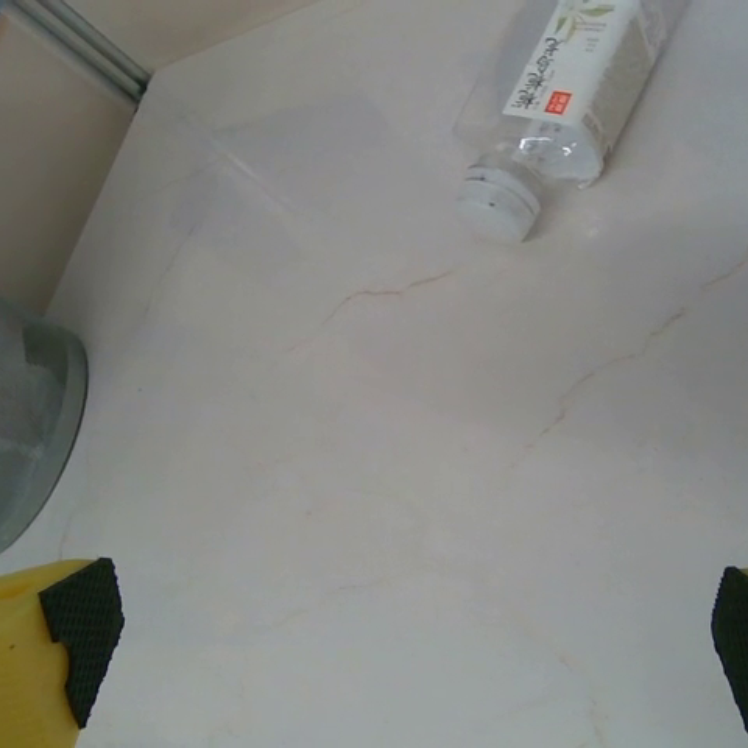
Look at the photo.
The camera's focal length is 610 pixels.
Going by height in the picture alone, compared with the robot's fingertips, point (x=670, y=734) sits lower.
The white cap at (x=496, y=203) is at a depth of 28 cm.
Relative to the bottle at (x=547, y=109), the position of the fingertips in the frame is lower.
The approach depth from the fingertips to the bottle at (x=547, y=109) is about 23 cm.
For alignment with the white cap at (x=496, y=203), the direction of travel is right.
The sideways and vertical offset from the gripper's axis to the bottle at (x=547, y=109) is 6 cm right and 6 cm up.
